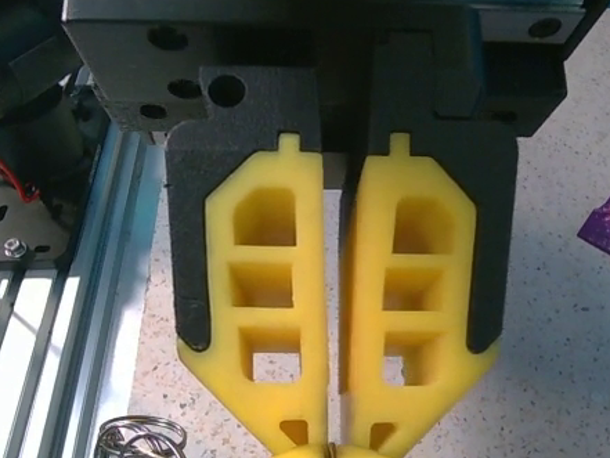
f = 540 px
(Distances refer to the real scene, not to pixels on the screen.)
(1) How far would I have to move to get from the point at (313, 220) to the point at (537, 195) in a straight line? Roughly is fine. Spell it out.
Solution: Thirty-eight centimetres.
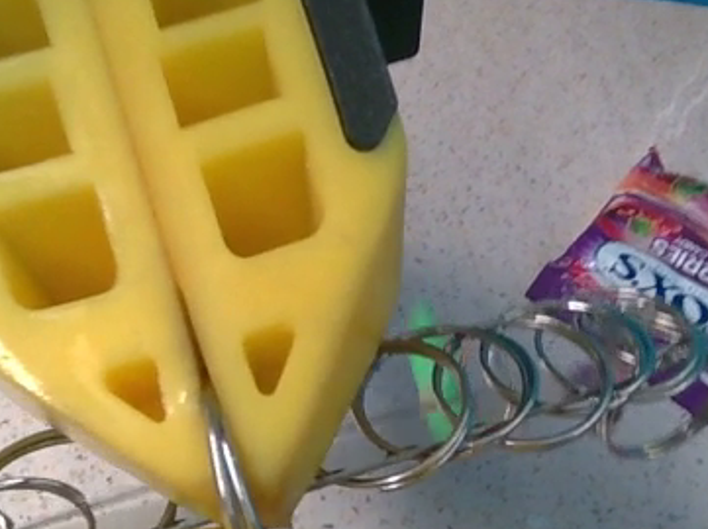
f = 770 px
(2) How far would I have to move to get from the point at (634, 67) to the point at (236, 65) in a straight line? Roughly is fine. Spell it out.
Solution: Fifty-nine centimetres.
